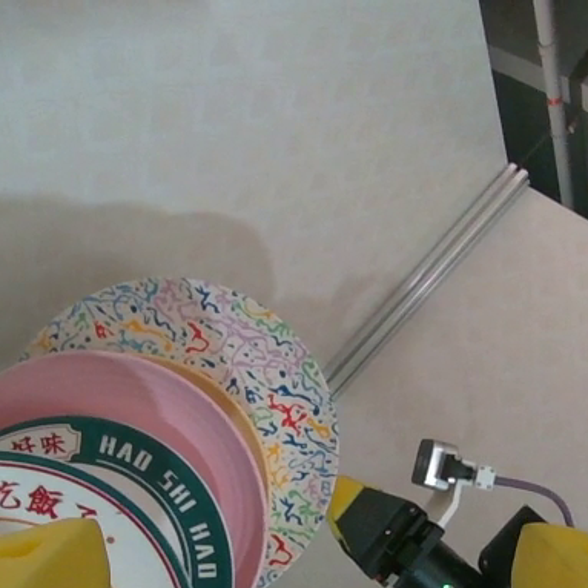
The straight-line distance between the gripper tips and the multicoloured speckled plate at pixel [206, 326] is 37 cm.
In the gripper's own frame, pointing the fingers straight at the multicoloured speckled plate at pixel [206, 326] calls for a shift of 8 cm to the left and 13 cm down.
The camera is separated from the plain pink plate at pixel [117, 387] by 35 cm.
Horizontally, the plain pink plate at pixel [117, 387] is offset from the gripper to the left.
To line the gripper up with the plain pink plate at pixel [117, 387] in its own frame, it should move 11 cm to the left and 11 cm down.
